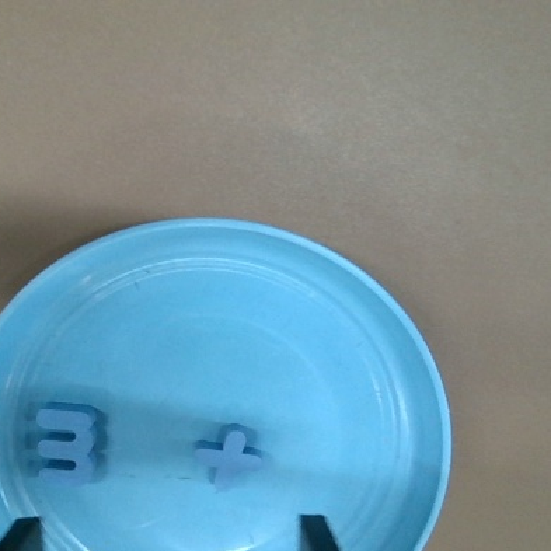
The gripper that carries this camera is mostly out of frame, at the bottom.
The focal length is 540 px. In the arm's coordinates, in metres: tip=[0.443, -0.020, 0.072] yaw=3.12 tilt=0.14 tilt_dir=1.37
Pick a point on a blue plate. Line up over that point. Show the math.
Blue plate: pixel (198, 384)
Where the gripper would land: (183, 435)
Error right in the picture: about 0.008 m
Error up in the picture: about 0.023 m
Picture right, in the arm's axes = (cos(yaw), sin(yaw)) = (cos(3.12), sin(3.12)) = (-1.000, 0.022)
Picture up, in the arm's axes = (-sin(yaw), cos(yaw)) = (-0.022, -1.000)
Move = error right * picture right + error up * picture up = 0.008 * (-1.000, 0.022) + 0.023 * (-0.022, -1.000) = (-0.009, -0.023) m
Goal = tip + move = (0.443, -0.020) + (-0.009, -0.023) = (0.434, -0.043) m
Length of the move = sqrt((-0.009)^2 + (-0.023)^2) = 0.025 m
Lined up before the move (within 0.02 m)? 0.025 >= 0.02, so no
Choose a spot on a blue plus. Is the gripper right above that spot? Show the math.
Blue plus: pixel (229, 456)
Where the gripper would land: (183, 435)
Error right in the picture: about 0.020 m
Error up in the picture: about -0.009 m
Picture right, in the arm's axes = (cos(yaw), sin(yaw)) = (cos(3.12), sin(3.12)) = (-1.000, 0.022)
Picture up, in the arm's axes = (-sin(yaw), cos(yaw)) = (-0.022, -1.000)
Move = error right * picture right + error up * picture up = 0.020 * (-1.000, 0.022) + (-0.009) * (-0.022, -1.000) = (-0.020, 0.009) m
Goal = tip + move = (0.443, -0.020) + (-0.020, 0.009) = (0.423, -0.011) m
Length of the move = sqrt((-0.020)^2 + 0.009^2) = 0.022 m
Lined up (within 0.02 m)? 0.022 >= 0.02, so no
